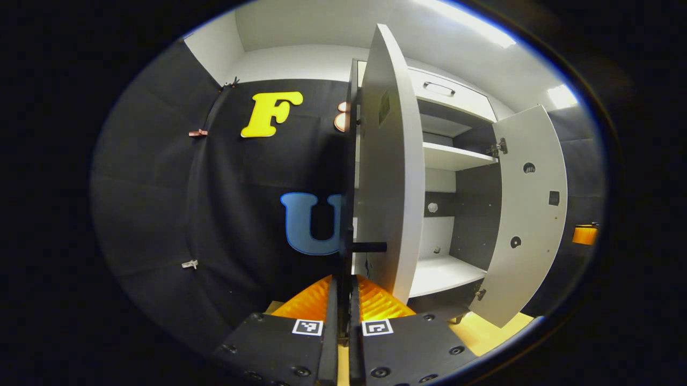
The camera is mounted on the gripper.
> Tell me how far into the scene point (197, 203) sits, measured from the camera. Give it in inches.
Around 23.3 inches
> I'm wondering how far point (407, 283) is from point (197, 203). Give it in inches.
Around 34.5 inches
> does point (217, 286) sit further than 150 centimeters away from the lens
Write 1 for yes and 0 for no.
0
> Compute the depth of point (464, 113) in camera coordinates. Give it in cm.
Around 39.3 centimeters
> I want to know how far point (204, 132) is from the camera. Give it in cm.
Around 57.5 centimeters
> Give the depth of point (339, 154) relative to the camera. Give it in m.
Around 0.739 meters
